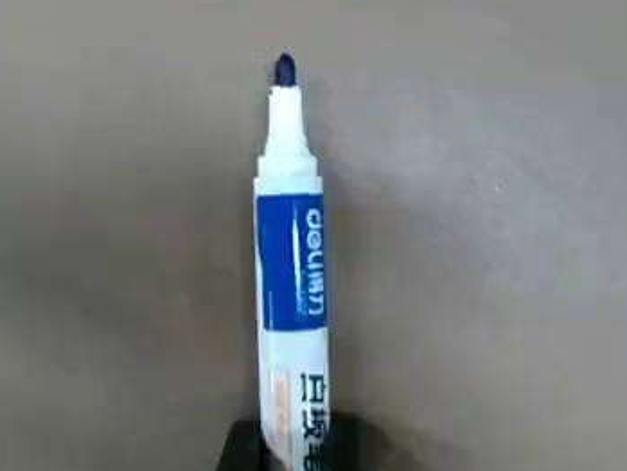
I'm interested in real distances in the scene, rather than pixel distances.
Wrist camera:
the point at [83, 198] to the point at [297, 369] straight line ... 6 cm
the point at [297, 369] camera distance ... 14 cm
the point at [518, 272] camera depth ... 15 cm
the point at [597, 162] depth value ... 15 cm
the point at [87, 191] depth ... 16 cm
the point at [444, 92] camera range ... 15 cm
